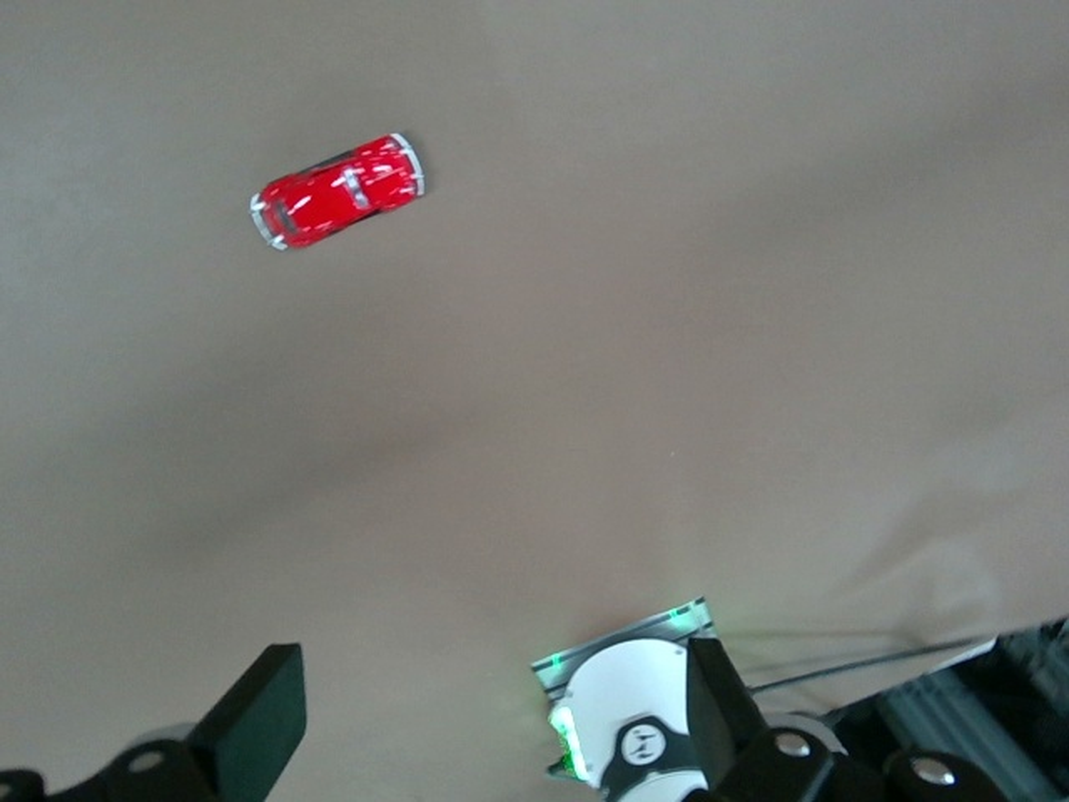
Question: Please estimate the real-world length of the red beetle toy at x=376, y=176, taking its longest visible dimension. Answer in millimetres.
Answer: About 122 mm.

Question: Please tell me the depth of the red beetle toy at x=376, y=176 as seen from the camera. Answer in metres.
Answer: About 0.433 m.

